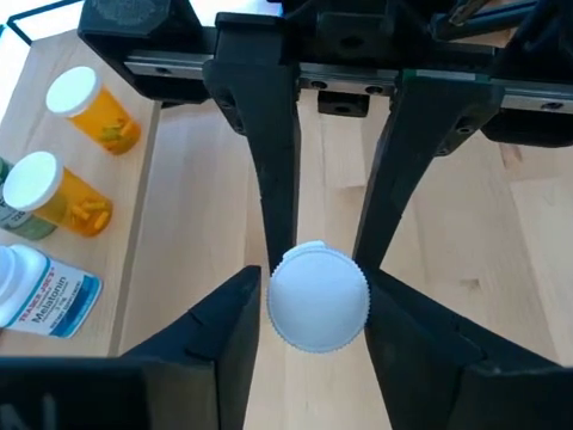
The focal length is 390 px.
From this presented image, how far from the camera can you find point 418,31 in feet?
0.39

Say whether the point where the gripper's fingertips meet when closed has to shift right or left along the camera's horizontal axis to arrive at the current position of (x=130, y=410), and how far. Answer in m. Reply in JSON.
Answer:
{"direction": "left", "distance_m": 0.022}

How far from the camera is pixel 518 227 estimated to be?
37.1 cm

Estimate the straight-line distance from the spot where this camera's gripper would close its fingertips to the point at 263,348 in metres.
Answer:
0.30

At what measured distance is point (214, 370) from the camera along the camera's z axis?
5.9cm

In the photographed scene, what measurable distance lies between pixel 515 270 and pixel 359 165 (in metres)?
0.19

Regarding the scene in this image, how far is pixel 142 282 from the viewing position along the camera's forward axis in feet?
1.47

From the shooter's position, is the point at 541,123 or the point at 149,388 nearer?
the point at 149,388

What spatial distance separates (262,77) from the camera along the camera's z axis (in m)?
0.12

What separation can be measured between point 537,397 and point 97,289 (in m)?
0.29

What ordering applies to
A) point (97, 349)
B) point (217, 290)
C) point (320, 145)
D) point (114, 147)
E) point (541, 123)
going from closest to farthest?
point (217, 290)
point (541, 123)
point (97, 349)
point (114, 147)
point (320, 145)

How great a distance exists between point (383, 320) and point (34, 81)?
483 mm

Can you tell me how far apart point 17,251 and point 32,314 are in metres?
0.04

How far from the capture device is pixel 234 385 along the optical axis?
0.07m

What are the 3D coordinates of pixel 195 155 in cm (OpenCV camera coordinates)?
(-12.1, -7.8, 50.8)

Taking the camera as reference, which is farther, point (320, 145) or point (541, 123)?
point (320, 145)

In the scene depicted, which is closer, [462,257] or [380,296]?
[380,296]

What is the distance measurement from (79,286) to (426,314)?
25.8 centimetres

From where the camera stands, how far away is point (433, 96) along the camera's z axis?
0.407ft

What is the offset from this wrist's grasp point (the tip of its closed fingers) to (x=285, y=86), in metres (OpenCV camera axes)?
(-0.008, -0.060, 0.012)

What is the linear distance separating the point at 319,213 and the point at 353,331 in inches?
13.25

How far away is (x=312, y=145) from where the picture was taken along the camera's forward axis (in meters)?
0.47

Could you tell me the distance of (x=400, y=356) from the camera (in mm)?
78

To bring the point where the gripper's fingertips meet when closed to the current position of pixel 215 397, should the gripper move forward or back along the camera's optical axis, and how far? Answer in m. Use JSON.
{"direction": "back", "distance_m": 0.050}

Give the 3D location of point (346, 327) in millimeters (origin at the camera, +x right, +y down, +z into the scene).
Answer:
(15, 27, 94)

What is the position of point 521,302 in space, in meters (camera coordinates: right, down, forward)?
(0.208, 0.078, 0.344)

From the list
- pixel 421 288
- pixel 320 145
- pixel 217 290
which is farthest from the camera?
pixel 320 145
